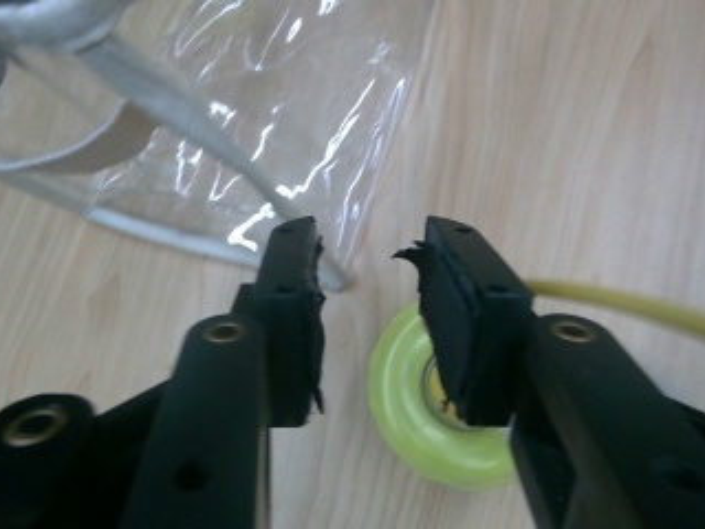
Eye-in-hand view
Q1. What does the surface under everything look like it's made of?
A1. It looks like light-coloured wood or a wood-look laminate.

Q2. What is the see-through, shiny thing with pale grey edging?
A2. A clear plastic bag or pouch

Q3. Of the wooden counter located at 640,142 and the yellow-green disc located at 408,406, which sits deeper in the scene?
A3. The wooden counter

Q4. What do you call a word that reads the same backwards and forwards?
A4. A palindrome

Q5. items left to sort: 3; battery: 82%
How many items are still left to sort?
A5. 3 items

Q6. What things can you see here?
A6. Black gripper jaws, a clear bag, a round green object, a yellow cord and a wood-look surface

